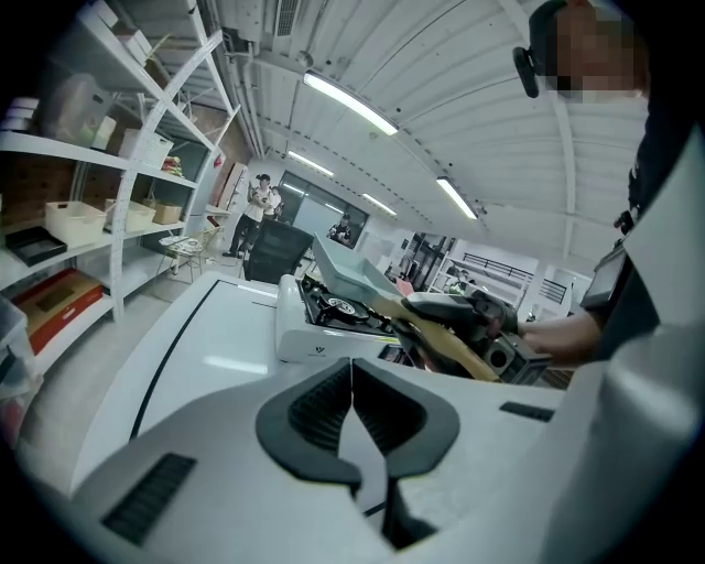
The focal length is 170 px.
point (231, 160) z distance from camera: 274 cm
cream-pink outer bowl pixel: not in frame
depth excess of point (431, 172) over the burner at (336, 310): 190 cm
